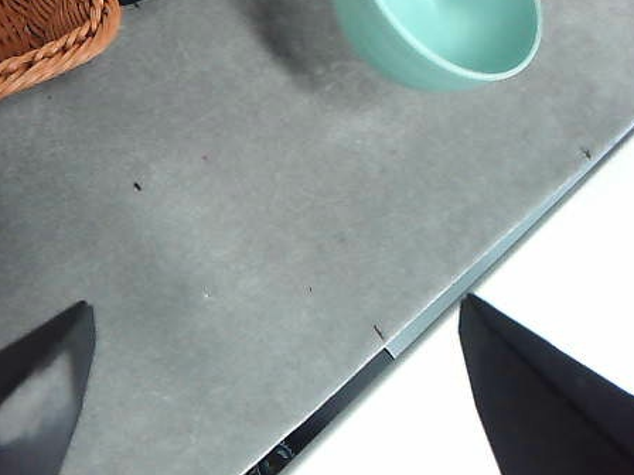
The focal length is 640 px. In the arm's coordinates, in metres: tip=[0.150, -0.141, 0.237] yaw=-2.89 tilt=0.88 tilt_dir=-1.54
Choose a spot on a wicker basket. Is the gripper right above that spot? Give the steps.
Wicker basket: at (29, 4)
Spot straight below the gripper: (168, 432)
Error right in the image ~ -0.096 m
Error up in the image ~ 0.214 m
Image right, in the arm's axes = (cos(yaw), sin(yaw)) = (cos(-2.89), sin(-2.89)) = (-0.969, -0.249)
Image up, in the arm's axes = (-sin(yaw), cos(yaw)) = (0.249, -0.969)
Move = error right * image right + error up * image up = -0.096 * (-0.969, -0.249) + 0.214 * (0.249, -0.969) = (0.146, -0.183) m
Target = tip + move = (0.150, -0.141) + (0.146, -0.183) = (0.296, -0.324) m
Length of the move = sqrt(0.146**2 + (-0.183)**2) = 0.234 m
Lined up (within 0.02 m)? 0.234 >= 0.02, so no
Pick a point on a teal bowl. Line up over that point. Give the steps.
Teal bowl: at (440, 12)
Spot straight below the gripper: (168, 432)
Error right in the image ~ 0.143 m
Error up in the image ~ 0.238 m
Image right, in the arm's axes = (cos(yaw), sin(yaw)) = (cos(-2.89), sin(-2.89)) = (-0.969, -0.249)
Image up, in the arm's axes = (-sin(yaw), cos(yaw)) = (0.249, -0.969)
Move = error right * image right + error up * image up = 0.143 * (-0.969, -0.249) + 0.238 * (0.249, -0.969) = (-0.079, -0.266) m
Target = tip + move = (0.150, -0.141) + (-0.079, -0.266) = (0.071, -0.407) m
Length of the move = sqrt((-0.079)**2 + (-0.266)**2) = 0.277 m
Lined up before the move (within 0.02 m)? 0.277 >= 0.02, so no
